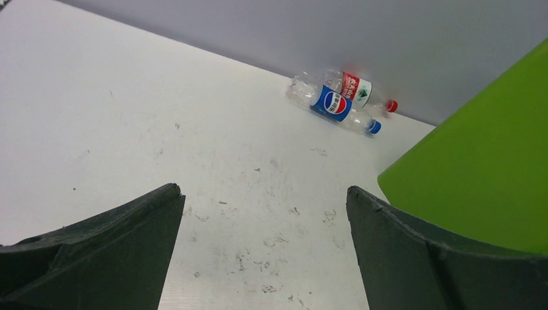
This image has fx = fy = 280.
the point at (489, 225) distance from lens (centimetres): 43.0
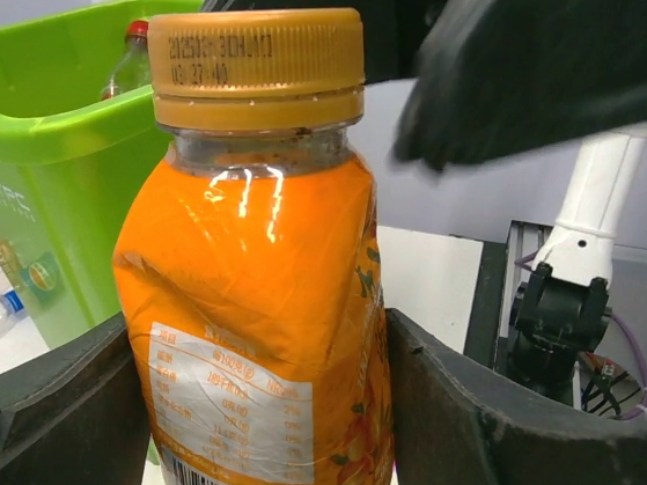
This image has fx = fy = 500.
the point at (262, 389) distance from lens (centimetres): 8.5
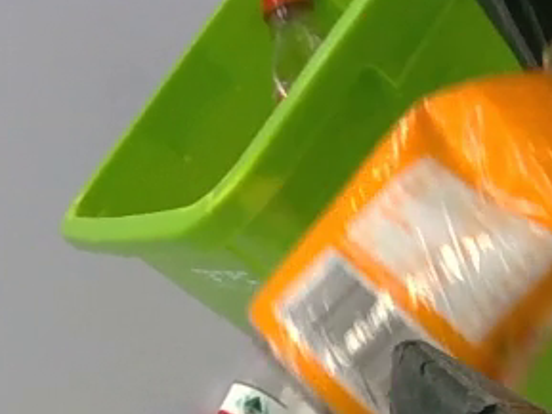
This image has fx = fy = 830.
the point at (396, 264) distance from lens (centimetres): 18.3
